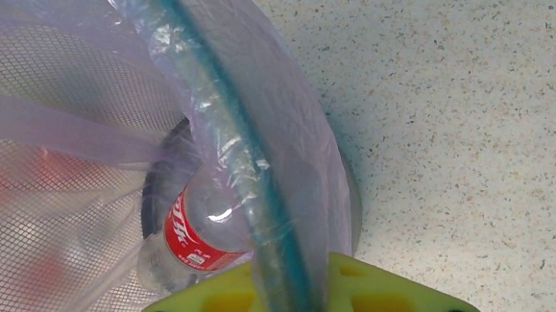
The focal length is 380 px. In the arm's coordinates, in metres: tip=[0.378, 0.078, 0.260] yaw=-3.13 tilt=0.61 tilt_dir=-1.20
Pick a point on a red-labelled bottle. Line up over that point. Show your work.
Red-labelled bottle: at (199, 233)
Where the gripper would land: (372, 198)
Offset right in the image ≈ -0.092 m
Offset up in the image ≈ -0.012 m
Image right, in the arm's axes = (cos(yaw), sin(yaw)) = (cos(-3.13), sin(-3.13)) = (-1.000, -0.012)
Image up, in the arm's axes = (-sin(yaw), cos(yaw)) = (0.012, -1.000)
Move = offset right × image right + offset up × image up = -0.092 × (-1.000, -0.012) + (-0.012) × (0.012, -1.000) = (0.092, 0.013) m
New position = tip + move = (0.378, 0.078) + (0.092, 0.013) = (0.470, 0.091) m
Length of the move = √(0.092² + 0.013²) = 0.093 m
Already lined up (within 0.02 m)? 0.093 ≥ 0.02, so no
